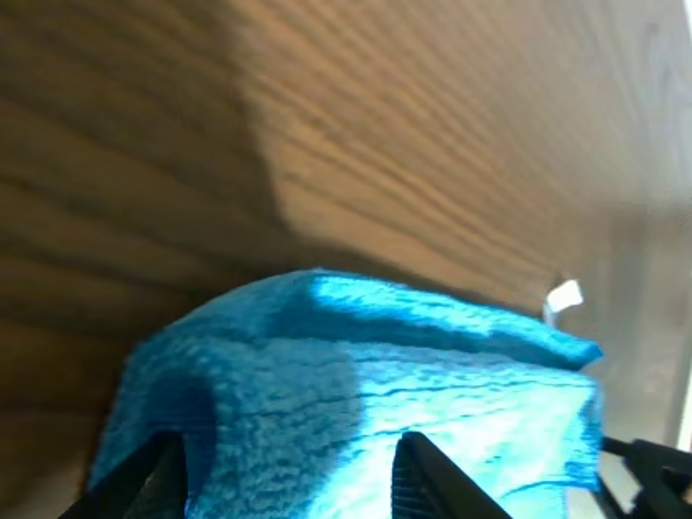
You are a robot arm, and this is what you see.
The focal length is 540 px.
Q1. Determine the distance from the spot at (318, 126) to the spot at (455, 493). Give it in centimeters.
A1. Estimated: 9.4 centimeters.

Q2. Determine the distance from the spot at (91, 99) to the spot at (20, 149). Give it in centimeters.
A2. Estimated: 1.5 centimeters.

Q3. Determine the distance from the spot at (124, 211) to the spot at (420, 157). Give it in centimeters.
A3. Estimated: 10.8 centimeters.

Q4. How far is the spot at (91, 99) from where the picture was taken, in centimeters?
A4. It's 8.8 centimeters away.

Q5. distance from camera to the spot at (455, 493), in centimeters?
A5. Maybe 7.0 centimeters.

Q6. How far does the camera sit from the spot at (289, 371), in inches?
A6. Depth: 4.0 inches.

